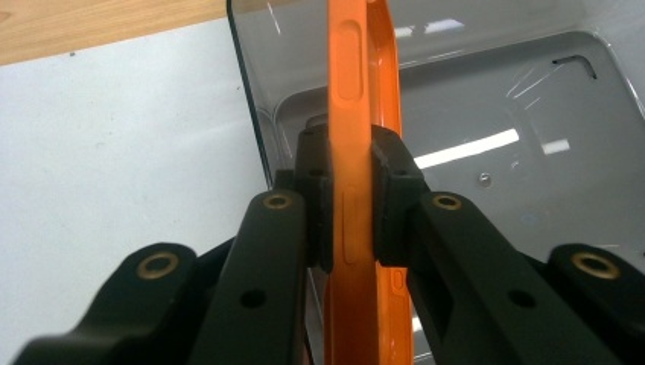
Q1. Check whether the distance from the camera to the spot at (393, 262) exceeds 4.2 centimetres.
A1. yep

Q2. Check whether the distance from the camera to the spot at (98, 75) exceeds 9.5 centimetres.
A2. yep

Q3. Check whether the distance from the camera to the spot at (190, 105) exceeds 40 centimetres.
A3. nope

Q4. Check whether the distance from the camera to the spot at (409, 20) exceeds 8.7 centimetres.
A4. yep

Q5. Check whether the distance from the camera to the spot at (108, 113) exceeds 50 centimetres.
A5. nope

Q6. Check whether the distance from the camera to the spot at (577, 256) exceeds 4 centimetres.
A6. yep

